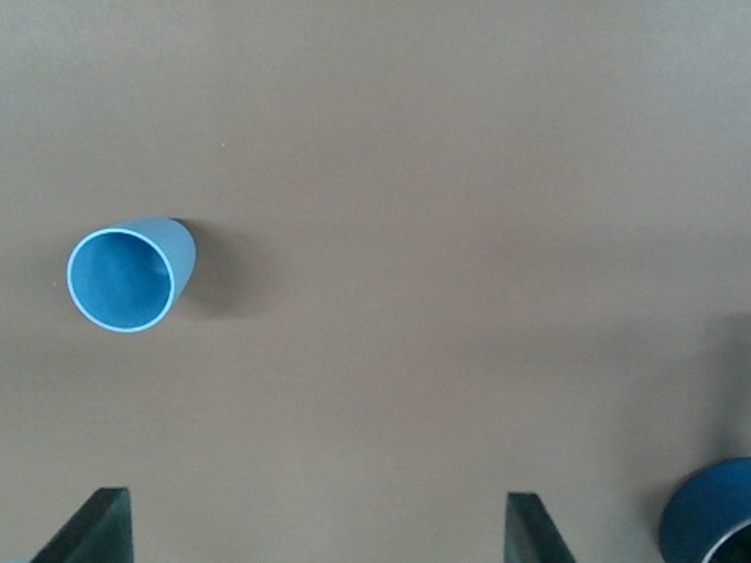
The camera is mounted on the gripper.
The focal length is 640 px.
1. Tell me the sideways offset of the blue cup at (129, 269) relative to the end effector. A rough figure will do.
19 cm left
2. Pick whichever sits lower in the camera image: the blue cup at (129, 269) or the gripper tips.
the gripper tips
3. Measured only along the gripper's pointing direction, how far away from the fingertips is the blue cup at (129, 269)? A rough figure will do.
38 cm
